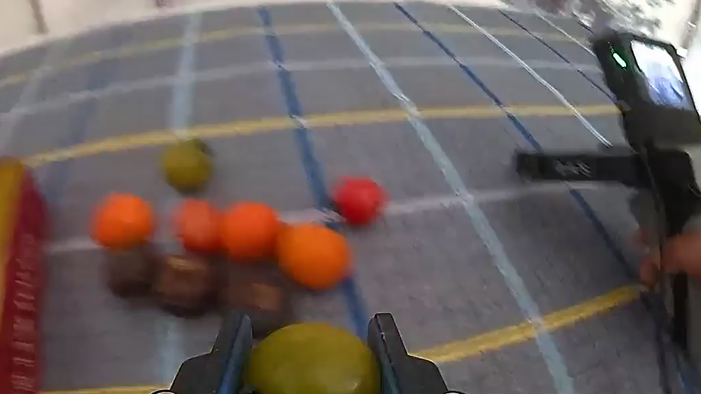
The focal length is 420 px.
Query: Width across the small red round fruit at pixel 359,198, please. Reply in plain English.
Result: 3.2 cm or so.
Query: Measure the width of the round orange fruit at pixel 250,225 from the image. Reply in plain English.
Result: My estimate is 3.2 cm.
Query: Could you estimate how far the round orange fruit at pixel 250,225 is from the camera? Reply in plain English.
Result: Approximately 22.5 cm.
